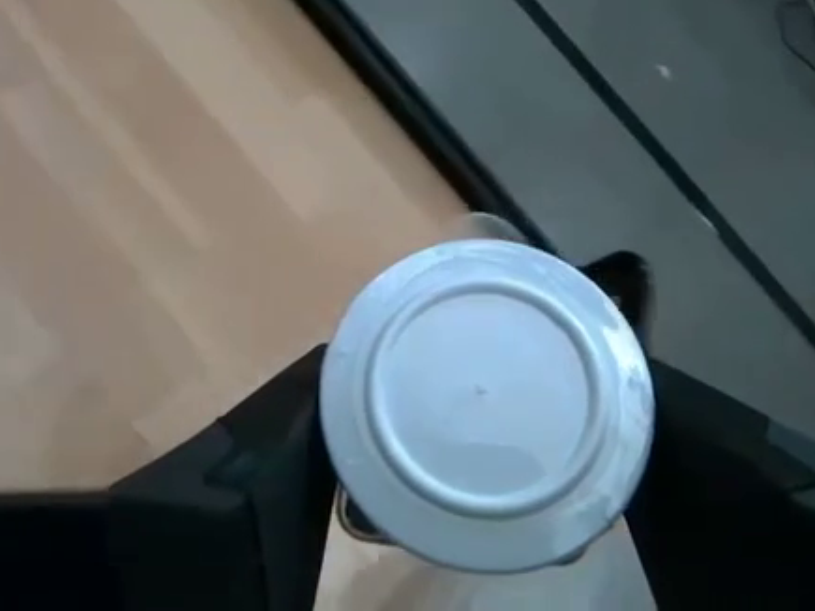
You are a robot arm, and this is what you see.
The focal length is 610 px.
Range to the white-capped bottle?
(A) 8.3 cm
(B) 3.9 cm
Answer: A
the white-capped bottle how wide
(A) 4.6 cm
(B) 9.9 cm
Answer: A
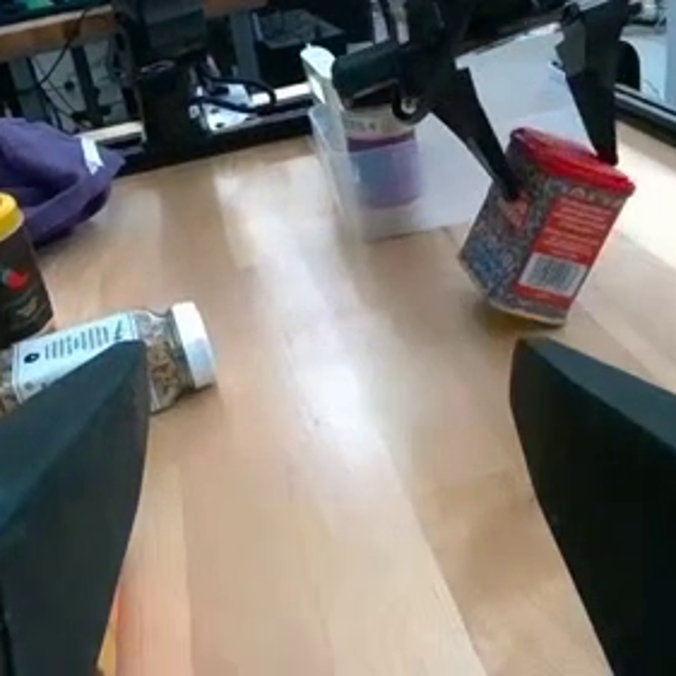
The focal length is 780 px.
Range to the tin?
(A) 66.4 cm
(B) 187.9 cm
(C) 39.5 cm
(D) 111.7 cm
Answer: C
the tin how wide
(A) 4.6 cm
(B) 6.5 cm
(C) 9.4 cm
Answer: B
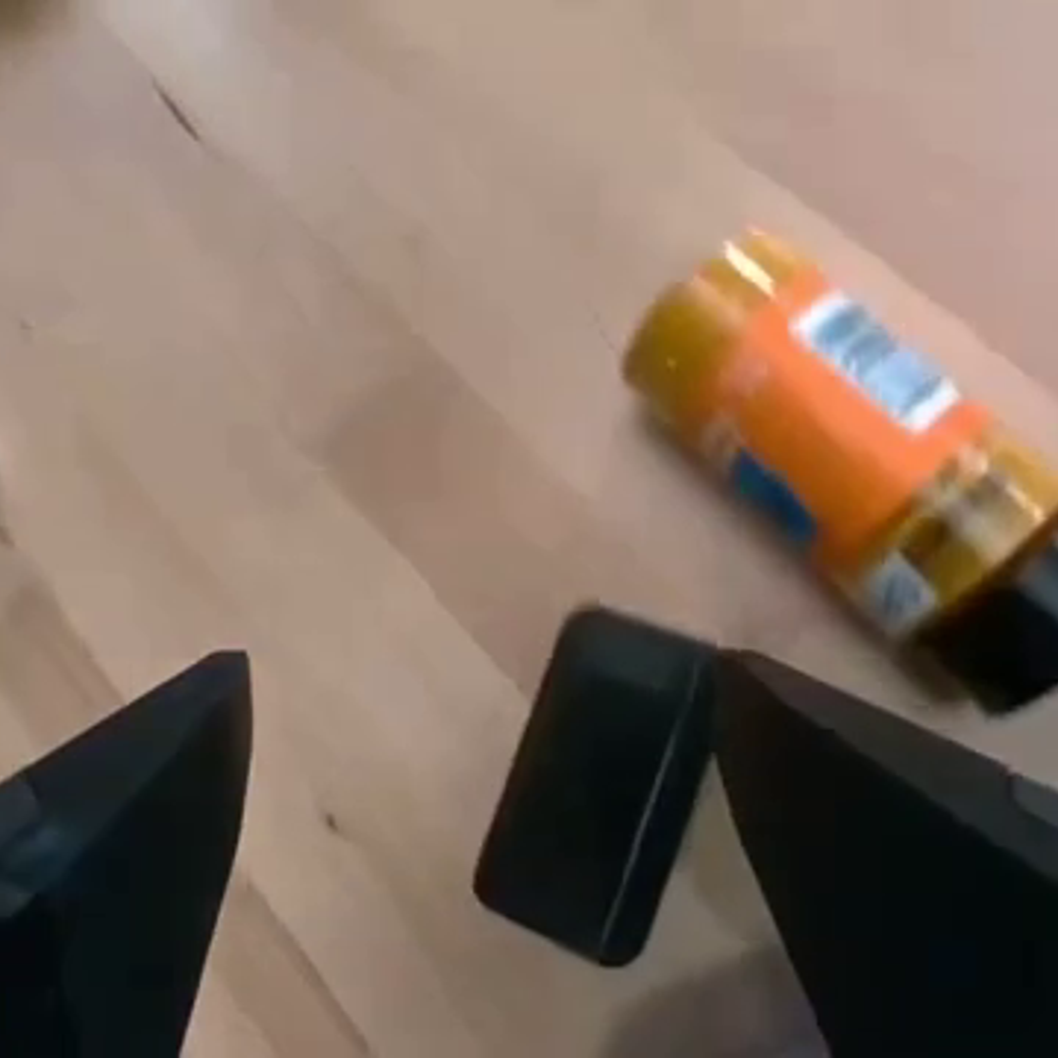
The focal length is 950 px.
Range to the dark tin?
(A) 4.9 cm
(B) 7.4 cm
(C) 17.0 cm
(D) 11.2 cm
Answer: C
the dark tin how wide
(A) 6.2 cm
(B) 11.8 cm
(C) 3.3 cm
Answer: C
